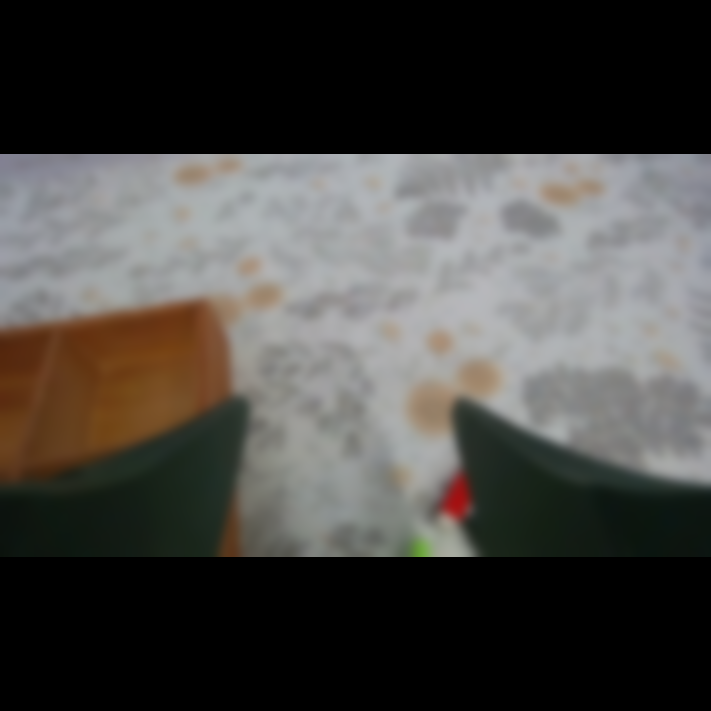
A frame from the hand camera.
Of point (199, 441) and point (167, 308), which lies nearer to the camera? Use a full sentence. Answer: In this photo, of point (199, 441) and point (167, 308), the one closer to the camera is point (199, 441).
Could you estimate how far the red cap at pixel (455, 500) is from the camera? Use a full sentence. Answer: The estimated depth of the red cap at pixel (455, 500) from the camera is 195 mm.
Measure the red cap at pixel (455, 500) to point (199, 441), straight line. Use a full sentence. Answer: The estimated distance from point (199, 441) to the red cap at pixel (455, 500) is 146 mm.
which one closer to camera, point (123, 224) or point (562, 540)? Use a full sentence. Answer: Comparing point (123, 224) and point (562, 540), the smaller distance from the camera belongs to point (562, 540).
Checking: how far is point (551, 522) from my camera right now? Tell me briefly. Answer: The scene depth at point (551, 522) is 76 mm.
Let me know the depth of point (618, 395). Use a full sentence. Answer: From where the picture was taken, point (618, 395) is about 245 mm away.
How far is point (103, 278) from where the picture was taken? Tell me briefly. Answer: In camera coordinates, point (103, 278) has a depth of 301 mm.
